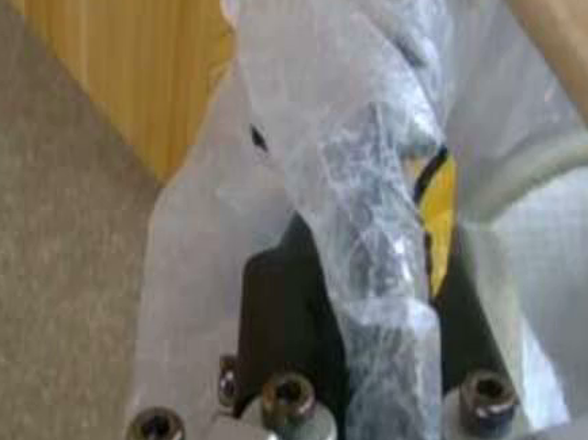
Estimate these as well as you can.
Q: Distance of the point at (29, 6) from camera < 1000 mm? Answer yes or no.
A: yes
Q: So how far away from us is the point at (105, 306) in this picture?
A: I'd estimate 454 mm.
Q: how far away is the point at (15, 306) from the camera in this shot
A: I'd estimate 438 mm.
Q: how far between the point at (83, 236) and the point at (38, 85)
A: Best guess: 130 mm.
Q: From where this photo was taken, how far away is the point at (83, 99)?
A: Roughly 550 mm from the viewpoint.
